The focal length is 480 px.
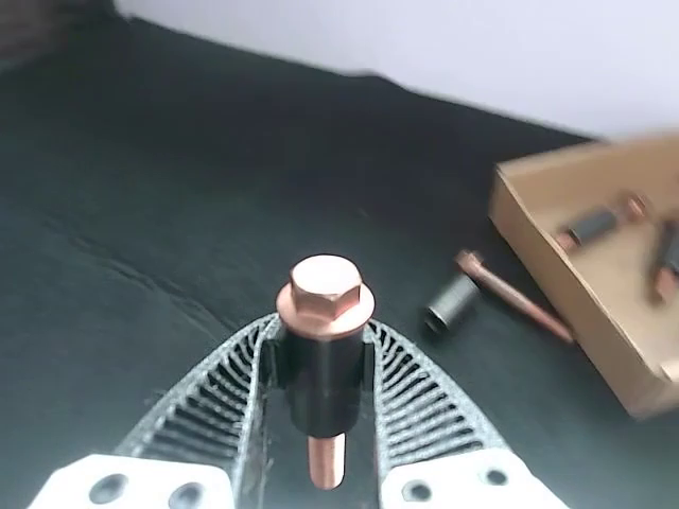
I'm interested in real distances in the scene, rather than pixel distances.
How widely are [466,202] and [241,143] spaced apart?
0.203 m

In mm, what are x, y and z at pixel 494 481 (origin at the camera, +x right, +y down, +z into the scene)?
(25, 38, 78)

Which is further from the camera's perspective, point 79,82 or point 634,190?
point 79,82

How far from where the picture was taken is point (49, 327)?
0.304 m

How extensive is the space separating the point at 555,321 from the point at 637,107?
0.204 meters

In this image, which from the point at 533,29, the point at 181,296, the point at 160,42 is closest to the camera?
the point at 181,296

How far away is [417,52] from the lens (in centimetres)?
43.7

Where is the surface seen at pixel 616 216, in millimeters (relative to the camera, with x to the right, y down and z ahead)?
(178, -19, 308)

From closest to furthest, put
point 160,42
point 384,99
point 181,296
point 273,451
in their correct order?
point 273,451 → point 181,296 → point 384,99 → point 160,42

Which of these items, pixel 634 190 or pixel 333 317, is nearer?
pixel 333 317

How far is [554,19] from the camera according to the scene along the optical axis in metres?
0.360

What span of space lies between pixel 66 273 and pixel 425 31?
346 mm

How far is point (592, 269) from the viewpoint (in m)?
0.299

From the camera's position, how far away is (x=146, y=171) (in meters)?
0.410

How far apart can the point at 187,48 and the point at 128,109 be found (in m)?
0.137

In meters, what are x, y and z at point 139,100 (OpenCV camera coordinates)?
(-0.201, -0.151, 0.496)

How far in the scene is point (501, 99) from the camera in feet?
1.383

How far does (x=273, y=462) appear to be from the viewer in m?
0.242

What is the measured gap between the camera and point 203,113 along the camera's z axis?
0.467m

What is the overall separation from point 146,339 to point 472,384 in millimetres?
190

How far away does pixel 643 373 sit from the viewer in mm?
219

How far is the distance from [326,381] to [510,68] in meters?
0.364
